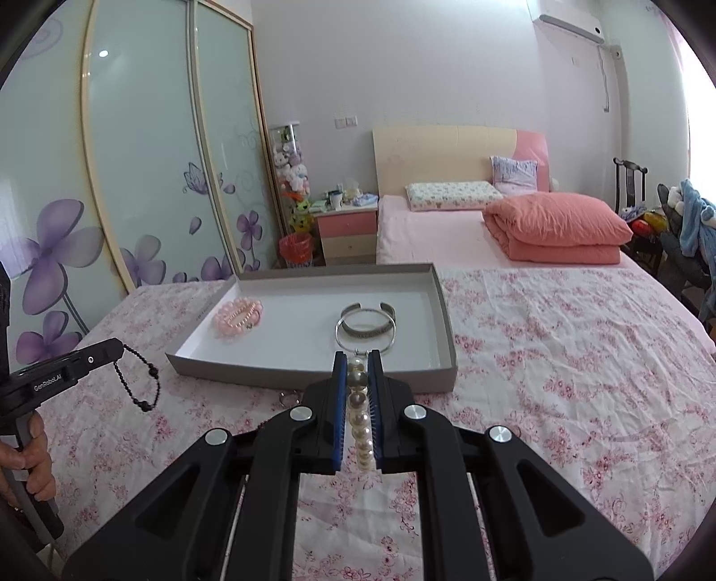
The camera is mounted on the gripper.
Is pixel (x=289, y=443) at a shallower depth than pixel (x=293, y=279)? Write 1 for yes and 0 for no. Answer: 1
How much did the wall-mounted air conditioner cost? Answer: Can't tell from the photo
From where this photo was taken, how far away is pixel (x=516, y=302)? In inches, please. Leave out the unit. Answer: 13.1
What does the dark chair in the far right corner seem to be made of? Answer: Probably wood
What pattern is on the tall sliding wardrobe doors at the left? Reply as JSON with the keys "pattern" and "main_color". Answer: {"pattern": "flowers", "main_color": "purple"}
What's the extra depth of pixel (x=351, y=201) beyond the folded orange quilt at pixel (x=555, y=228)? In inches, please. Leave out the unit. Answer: 43.7
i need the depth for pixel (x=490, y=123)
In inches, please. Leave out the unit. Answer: 68.6
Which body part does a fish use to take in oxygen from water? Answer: Its gills
